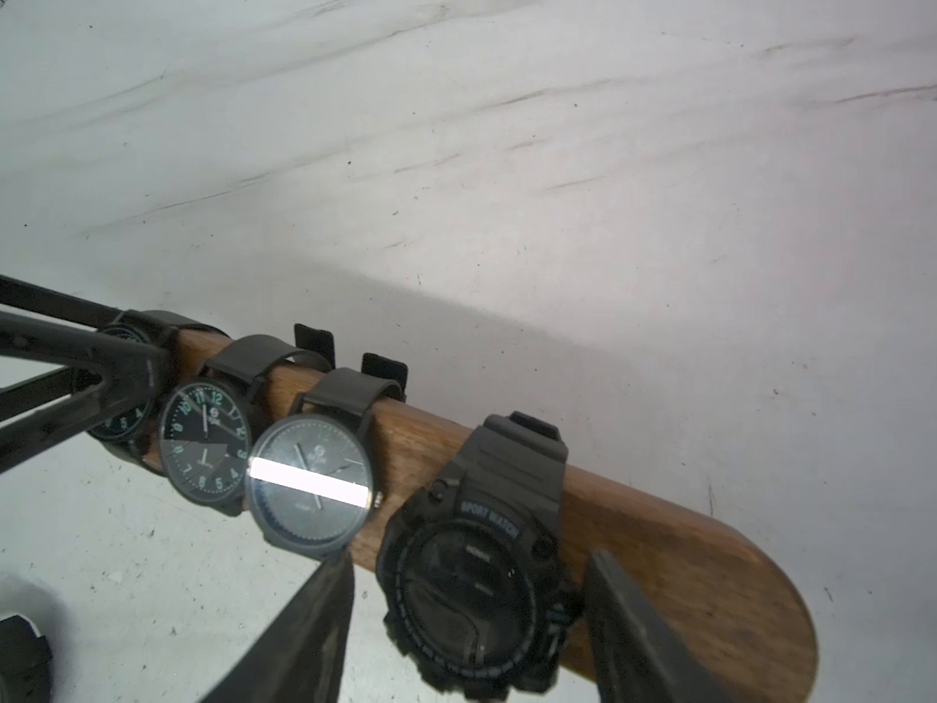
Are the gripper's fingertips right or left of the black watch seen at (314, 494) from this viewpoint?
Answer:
right
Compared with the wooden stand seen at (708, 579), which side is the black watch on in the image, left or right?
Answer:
left
